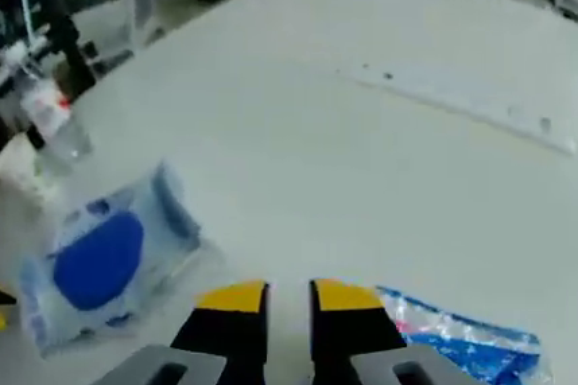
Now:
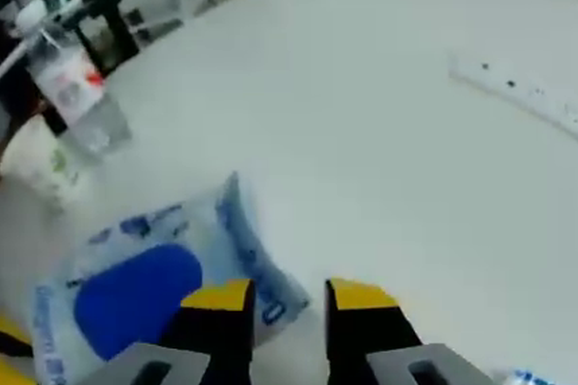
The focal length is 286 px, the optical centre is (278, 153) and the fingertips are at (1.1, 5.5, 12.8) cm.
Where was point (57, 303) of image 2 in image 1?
[39, 274]
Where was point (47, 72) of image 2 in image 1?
[28, 97]
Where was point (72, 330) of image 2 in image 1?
[52, 292]
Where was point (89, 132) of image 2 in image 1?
[62, 146]
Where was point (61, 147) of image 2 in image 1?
[40, 158]
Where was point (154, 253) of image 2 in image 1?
[112, 222]
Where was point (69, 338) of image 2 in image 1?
[50, 299]
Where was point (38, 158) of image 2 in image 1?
[22, 165]
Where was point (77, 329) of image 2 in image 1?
[56, 290]
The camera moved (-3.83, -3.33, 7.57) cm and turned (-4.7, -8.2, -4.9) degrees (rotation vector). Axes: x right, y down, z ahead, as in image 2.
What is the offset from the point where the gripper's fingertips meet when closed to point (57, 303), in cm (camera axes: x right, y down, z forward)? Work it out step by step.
Match in image 1: (39, 274)
Lens distortion: too large to triangulate
Depth by eye ≈ 14.6 cm
Right of the camera ≈ -16.9 cm
Down from the camera ≈ 11.5 cm
Offset = (right, down, depth) − fingertips = (-16.9, 11.5, 14.6) − (1.1, 5.5, 12.8) = (-18.0, 6.0, 1.8) cm
Between the fingers? no
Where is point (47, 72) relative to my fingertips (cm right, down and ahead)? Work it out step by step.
Match in image 1: (28, 97)
Lens distortion: too large to triangulate
Depth by eye ≈ 17.6 cm
Right of the camera ≈ -19.5 cm
Down from the camera ≈ -6.9 cm
Offset = (right, down, depth) − fingertips = (-19.5, -6.9, 17.6) − (1.1, 5.5, 12.8) = (-20.6, -12.4, 4.8) cm
Between the fingers? no
